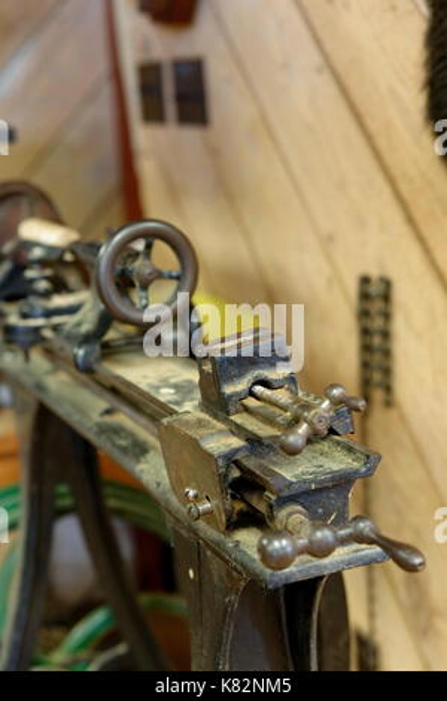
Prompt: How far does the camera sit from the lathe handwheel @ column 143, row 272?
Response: 1.97 m

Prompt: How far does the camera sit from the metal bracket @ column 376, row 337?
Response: 2.17 m

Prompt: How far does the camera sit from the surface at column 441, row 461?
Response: 2.07 m

